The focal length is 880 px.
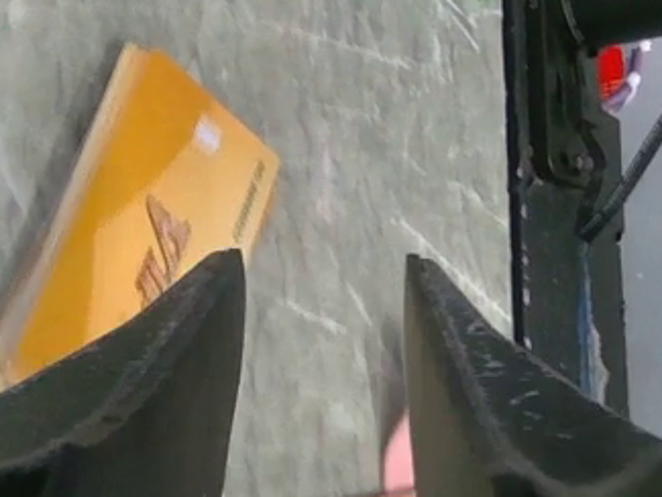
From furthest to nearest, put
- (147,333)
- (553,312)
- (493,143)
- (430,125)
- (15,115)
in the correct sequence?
(553,312)
(493,143)
(430,125)
(15,115)
(147,333)

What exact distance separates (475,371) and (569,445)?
21mm

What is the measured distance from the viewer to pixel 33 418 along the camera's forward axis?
0.265 feet

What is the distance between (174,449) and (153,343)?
0.039ft

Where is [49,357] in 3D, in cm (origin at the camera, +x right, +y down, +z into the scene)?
(-6.1, 2.3, 19.5)

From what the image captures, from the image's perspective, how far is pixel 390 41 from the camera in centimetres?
32.2

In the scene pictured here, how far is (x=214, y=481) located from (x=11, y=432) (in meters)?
0.061

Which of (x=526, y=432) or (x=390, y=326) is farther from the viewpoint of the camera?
(x=390, y=326)

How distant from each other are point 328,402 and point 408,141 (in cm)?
10.3

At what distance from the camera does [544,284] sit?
1.336 feet

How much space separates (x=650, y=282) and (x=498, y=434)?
0.482m

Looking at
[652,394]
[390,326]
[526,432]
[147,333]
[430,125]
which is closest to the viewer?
[526,432]

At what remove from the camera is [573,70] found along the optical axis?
1.402ft

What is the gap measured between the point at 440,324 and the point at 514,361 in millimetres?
14

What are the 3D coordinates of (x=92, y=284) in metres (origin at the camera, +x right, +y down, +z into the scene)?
(-0.054, 0.008, 0.203)

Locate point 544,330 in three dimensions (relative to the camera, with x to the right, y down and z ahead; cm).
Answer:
(9.8, 3.7, 40.5)

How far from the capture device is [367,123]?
0.308 metres

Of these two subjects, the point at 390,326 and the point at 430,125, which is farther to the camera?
the point at 430,125

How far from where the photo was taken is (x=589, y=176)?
44.3 cm

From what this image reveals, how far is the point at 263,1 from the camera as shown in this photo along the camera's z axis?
0.266 m

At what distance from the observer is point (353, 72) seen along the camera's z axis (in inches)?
11.89

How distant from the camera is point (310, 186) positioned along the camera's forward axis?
0.917ft

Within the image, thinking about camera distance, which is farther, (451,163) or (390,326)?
(451,163)
